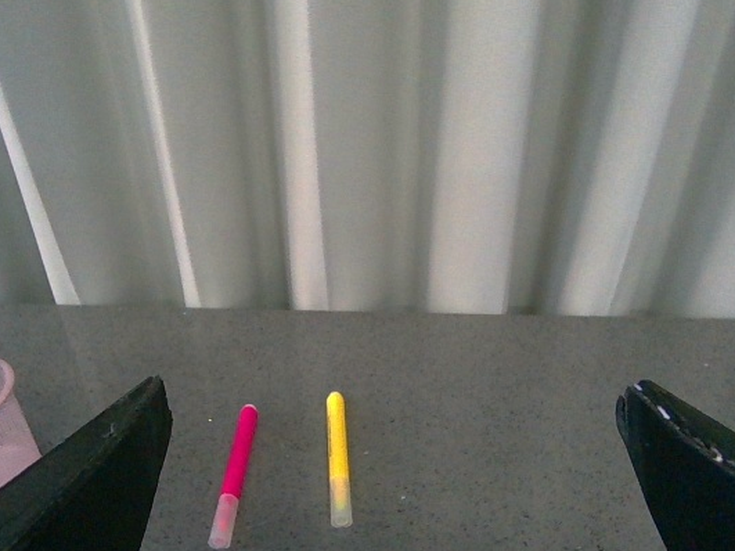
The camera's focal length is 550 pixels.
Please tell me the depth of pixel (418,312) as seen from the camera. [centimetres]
around 69.8 centimetres

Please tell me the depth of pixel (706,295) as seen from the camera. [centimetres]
around 65.0 centimetres

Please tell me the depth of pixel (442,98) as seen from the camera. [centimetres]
around 54.4 centimetres

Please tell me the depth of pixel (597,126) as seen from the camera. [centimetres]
around 56.0 centimetres

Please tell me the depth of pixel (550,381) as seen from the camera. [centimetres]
around 54.7 centimetres

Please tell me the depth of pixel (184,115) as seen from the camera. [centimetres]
around 54.1 centimetres

